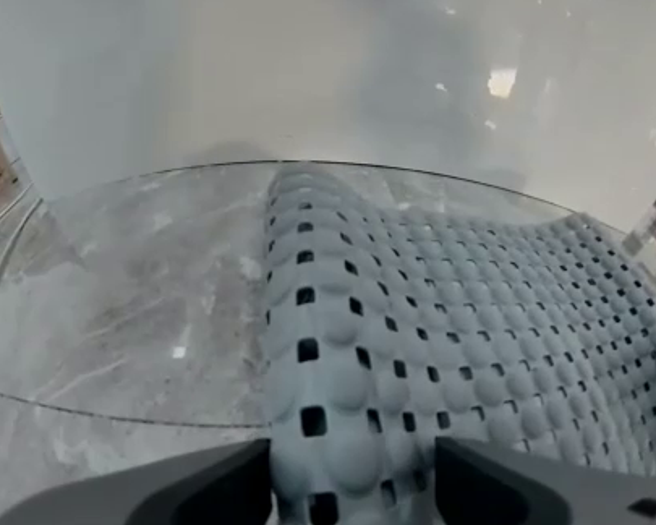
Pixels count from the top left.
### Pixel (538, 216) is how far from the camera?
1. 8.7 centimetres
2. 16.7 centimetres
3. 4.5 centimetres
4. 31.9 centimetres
4. 31.9 centimetres

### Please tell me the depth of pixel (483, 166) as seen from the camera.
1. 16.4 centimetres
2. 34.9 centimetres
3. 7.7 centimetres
2. 34.9 centimetres

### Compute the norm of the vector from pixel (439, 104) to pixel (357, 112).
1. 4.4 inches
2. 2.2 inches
1. 4.4 inches

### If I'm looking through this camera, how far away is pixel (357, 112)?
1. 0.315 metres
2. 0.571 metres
1. 0.315 metres

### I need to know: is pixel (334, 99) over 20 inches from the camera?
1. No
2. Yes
1. No

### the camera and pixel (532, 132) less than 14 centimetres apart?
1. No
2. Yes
1. No

